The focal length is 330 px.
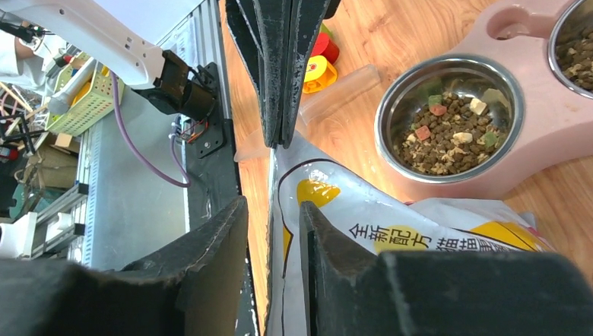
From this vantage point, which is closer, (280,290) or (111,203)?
(280,290)

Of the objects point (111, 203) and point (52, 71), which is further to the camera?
point (52, 71)

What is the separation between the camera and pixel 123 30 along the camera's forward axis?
43.2 cm

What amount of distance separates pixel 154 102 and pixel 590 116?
1.750 ft

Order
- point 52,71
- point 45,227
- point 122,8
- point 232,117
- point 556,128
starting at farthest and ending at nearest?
point 52,71
point 45,227
point 122,8
point 232,117
point 556,128

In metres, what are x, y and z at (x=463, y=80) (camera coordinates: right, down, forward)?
(0.173, -0.091, 0.342)

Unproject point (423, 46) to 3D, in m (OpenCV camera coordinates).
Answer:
(0.159, -0.152, 0.412)

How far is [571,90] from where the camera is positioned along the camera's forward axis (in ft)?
0.90

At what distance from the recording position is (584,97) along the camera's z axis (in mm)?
264

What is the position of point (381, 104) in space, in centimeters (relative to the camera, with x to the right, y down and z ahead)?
(9.4, -7.0, 36.3)

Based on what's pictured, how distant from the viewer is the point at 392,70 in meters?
0.43

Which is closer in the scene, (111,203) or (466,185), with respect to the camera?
(466,185)

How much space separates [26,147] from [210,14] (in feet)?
9.90

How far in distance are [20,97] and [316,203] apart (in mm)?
3743

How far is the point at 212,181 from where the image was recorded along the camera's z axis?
0.56 metres

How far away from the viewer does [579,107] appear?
0.865 ft

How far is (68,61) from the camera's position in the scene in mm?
1014

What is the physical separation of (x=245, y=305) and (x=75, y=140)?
3161 millimetres

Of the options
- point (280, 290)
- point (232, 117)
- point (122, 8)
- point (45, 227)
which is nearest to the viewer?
point (280, 290)

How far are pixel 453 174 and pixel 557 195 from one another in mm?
87

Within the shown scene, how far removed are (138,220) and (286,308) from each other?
0.60 meters

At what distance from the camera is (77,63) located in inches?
37.71

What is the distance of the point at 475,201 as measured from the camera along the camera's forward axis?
0.815 feet
